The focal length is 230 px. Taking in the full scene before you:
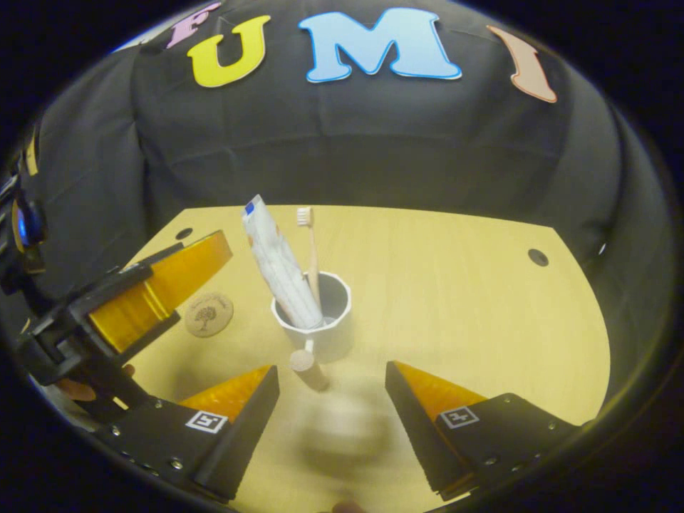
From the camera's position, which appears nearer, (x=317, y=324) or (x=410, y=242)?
(x=317, y=324)

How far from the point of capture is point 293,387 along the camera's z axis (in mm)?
227

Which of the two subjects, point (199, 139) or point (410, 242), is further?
point (199, 139)

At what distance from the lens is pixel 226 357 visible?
25.6 centimetres

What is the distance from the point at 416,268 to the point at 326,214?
0.268 m

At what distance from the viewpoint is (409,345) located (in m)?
0.266

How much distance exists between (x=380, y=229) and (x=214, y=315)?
37.1 cm

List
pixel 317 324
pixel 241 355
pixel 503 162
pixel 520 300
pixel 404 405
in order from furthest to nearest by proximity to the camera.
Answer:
pixel 503 162 → pixel 520 300 → pixel 241 355 → pixel 317 324 → pixel 404 405

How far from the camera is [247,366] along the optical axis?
247 millimetres

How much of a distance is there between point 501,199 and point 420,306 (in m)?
0.405

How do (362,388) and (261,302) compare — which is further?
(261,302)

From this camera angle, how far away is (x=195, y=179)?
0.643m

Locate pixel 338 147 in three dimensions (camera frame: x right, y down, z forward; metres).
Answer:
(-0.007, -0.301, 0.499)

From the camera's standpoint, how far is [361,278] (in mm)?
367

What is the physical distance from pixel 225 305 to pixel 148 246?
16.71 inches

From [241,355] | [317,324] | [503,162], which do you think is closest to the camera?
[317,324]

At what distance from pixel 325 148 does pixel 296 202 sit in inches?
8.06

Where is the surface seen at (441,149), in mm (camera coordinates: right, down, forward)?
(227, -276, 430)

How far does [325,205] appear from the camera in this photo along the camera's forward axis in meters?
0.582

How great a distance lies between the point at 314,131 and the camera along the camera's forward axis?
1.578 feet

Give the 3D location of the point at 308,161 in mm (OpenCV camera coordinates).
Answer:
(-85, -281, 543)

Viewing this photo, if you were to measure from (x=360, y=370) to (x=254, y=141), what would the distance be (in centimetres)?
64.9

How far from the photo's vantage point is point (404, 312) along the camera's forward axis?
0.309 metres
